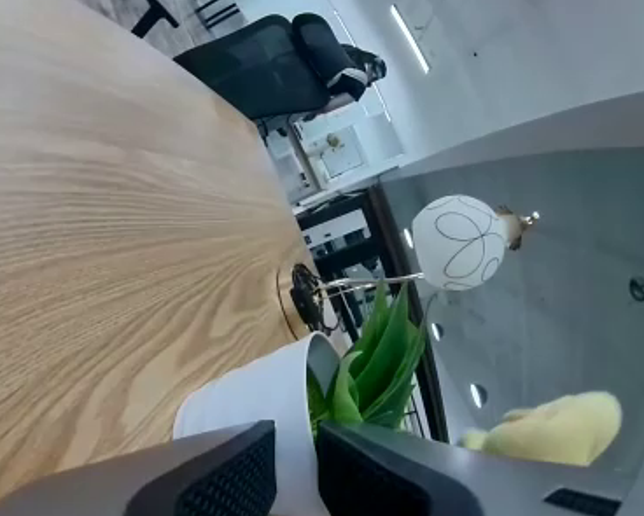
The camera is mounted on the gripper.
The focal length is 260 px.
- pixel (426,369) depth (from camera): 86 cm
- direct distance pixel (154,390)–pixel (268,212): 42 cm
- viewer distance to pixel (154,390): 12 cm
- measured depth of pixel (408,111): 468 cm
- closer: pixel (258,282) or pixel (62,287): Pixel (62,287)
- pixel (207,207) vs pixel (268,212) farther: Pixel (268,212)
